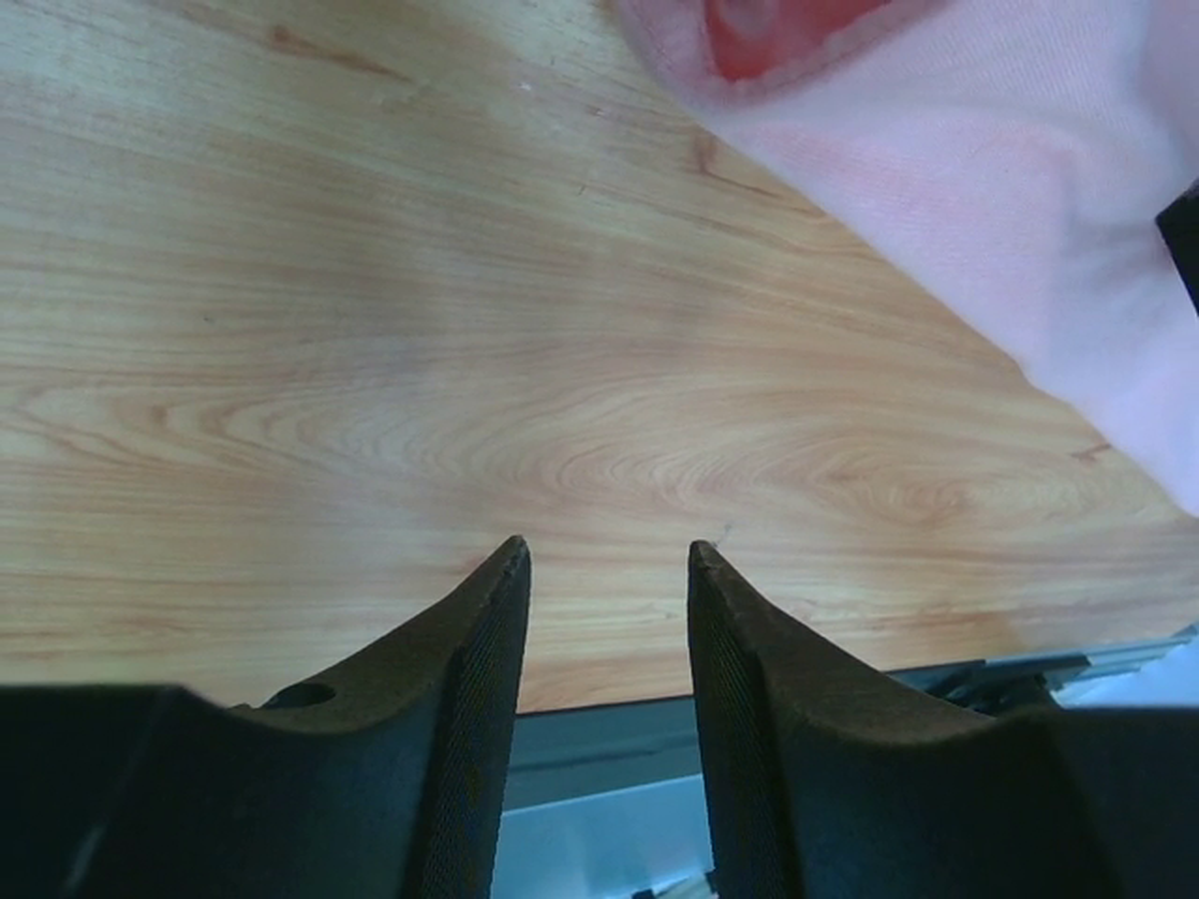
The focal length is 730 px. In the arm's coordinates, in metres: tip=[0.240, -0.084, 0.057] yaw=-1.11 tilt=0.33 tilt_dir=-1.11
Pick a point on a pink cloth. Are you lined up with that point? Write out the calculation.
Pink cloth: at (1005, 141)
Spot straight below the gripper: (543, 390)
Gap right in the image ~ 0.104 m
Gap up in the image ~ 0.052 m
Image right, in the arm's axes = (cos(yaw), sin(yaw)) = (cos(-1.11), sin(-1.11)) = (0.445, -0.896)
Image up, in the arm's axes = (-sin(yaw), cos(yaw)) = (0.896, 0.445)
Move = gap right * image right + gap up * image up = 0.104 * (0.445, -0.896) + 0.052 * (0.896, 0.445) = (0.093, -0.070) m
Goal = tip + move = (0.240, -0.084) + (0.093, -0.070) = (0.333, -0.154) m
Distance to move = sqrt(0.093**2 + (-0.070)**2) = 0.116 m
Lined up (within 0.02 m)? 0.116 >= 0.02, so no
